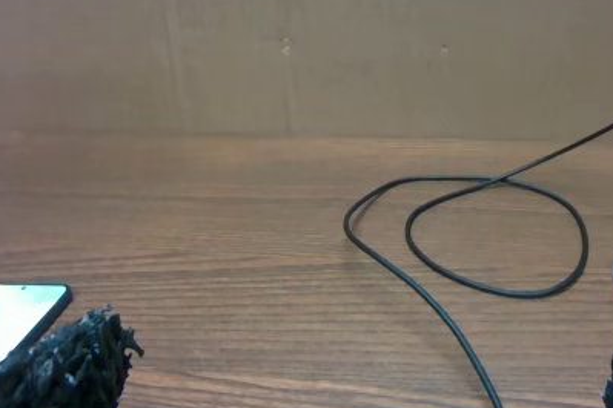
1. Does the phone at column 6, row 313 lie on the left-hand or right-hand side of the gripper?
Left.
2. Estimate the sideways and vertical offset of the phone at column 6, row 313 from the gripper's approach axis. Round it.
26 cm to the left, 17 cm down.
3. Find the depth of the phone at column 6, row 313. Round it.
Around 35 cm.
